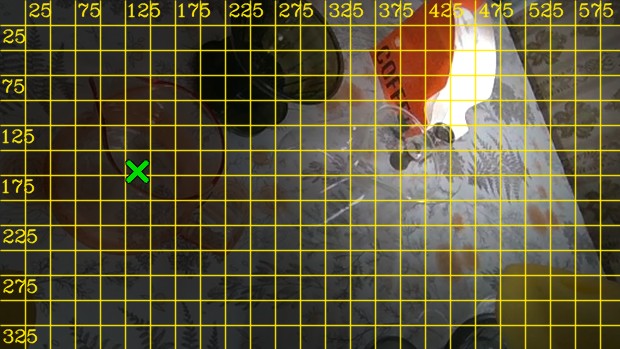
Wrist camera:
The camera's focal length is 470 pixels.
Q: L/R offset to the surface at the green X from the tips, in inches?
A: For the surface at the green X: 3.5 inches left.
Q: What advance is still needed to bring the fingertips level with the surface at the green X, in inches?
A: Around 8.6 inches to go.
